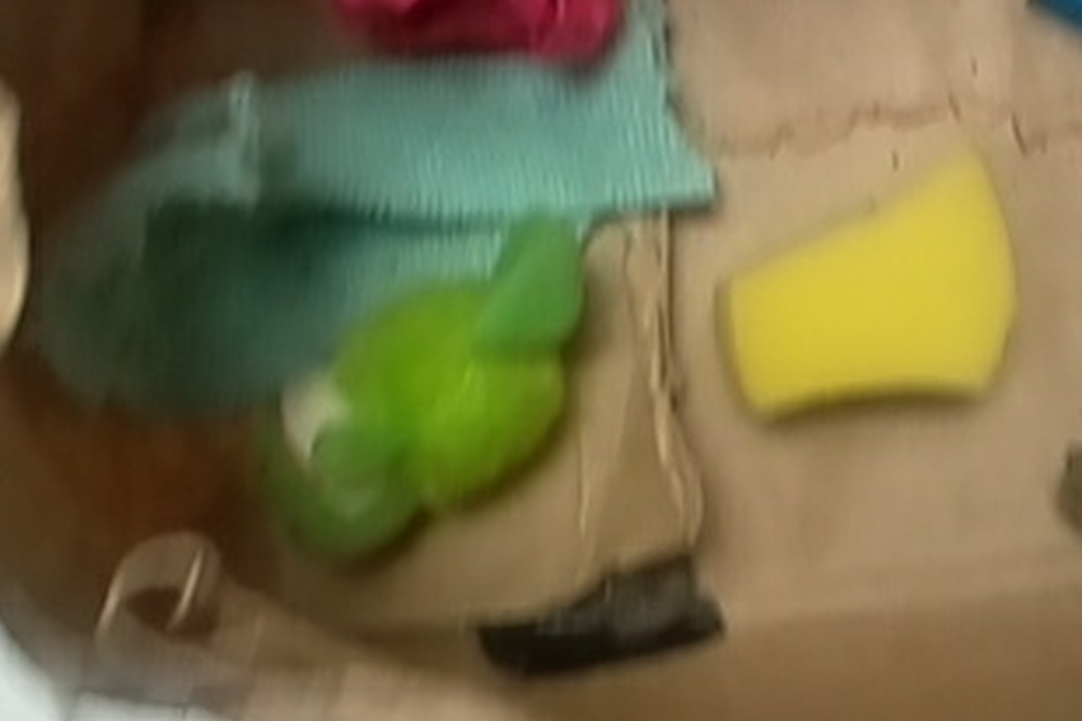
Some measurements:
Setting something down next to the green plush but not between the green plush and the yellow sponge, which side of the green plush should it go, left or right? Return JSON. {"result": "left"}
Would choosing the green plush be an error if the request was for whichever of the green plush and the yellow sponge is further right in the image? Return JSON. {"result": "yes"}
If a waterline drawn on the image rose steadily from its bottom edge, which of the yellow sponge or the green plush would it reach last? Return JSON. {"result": "the yellow sponge"}
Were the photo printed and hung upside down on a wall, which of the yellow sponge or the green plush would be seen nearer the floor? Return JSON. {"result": "the yellow sponge"}
